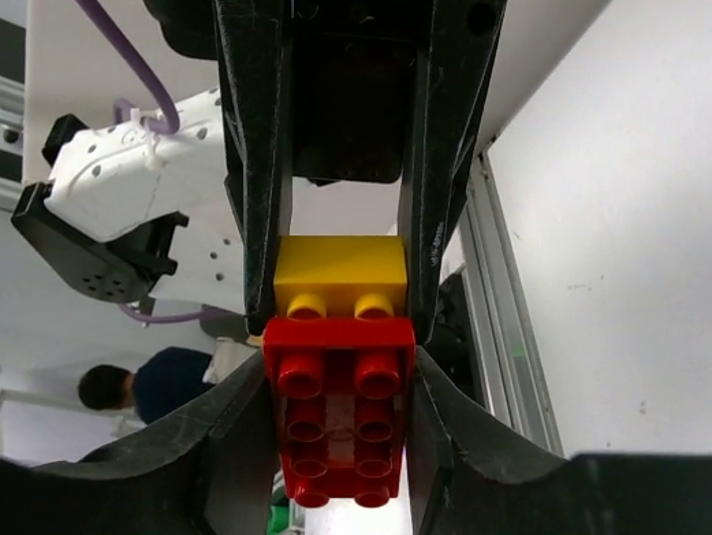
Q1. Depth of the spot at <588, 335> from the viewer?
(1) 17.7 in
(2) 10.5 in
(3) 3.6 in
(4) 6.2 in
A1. 1

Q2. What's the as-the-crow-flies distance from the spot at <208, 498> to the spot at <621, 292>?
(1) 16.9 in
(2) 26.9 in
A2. 1

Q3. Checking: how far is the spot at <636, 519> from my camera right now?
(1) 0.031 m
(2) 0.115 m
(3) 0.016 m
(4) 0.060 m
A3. 1

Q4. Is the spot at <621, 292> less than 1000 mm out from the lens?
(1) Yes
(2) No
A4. 1

